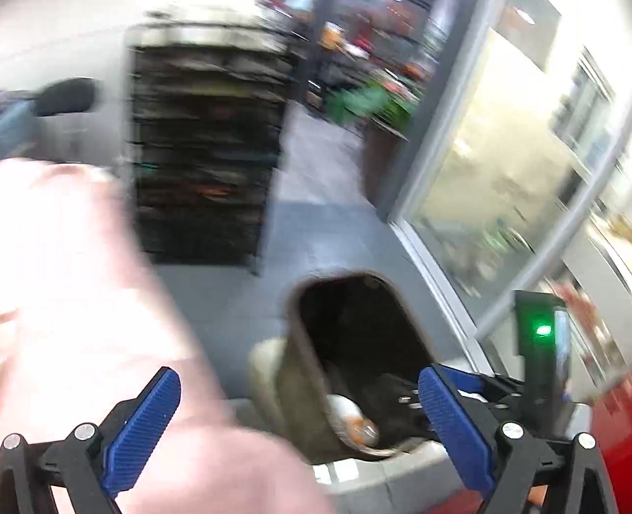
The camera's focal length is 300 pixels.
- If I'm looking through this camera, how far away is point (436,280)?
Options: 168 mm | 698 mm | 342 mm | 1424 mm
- 1424 mm
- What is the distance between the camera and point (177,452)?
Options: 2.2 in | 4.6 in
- 4.6 in
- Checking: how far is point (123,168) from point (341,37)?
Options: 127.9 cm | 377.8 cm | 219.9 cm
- 377.8 cm
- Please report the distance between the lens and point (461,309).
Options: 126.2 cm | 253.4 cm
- 126.2 cm
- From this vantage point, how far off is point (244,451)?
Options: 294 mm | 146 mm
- 146 mm
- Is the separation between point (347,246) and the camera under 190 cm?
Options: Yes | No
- Yes
